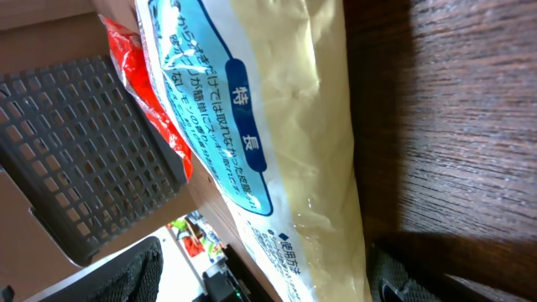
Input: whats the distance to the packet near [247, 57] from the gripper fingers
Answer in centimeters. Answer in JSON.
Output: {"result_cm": 6.6}
